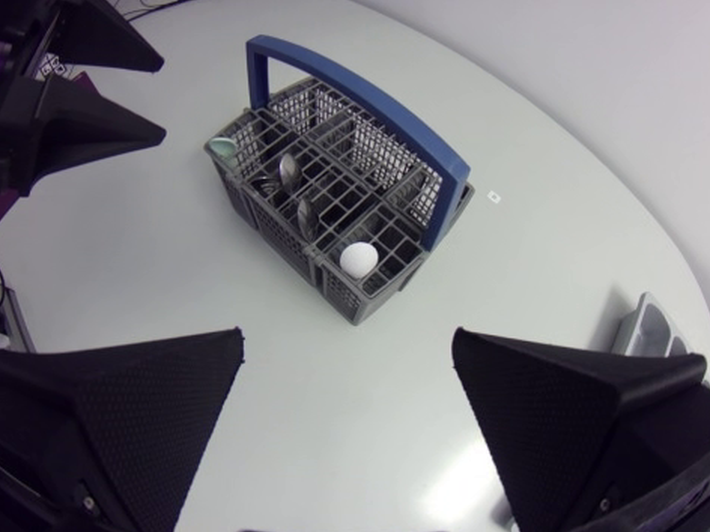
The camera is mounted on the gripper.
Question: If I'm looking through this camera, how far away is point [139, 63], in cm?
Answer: Around 16.3 centimeters.

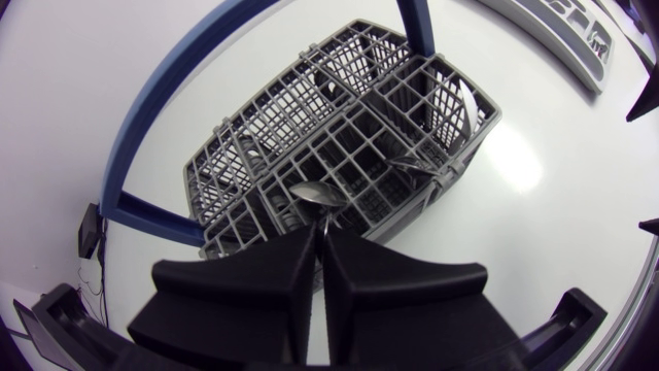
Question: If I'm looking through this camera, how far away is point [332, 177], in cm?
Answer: Around 13.3 centimeters.

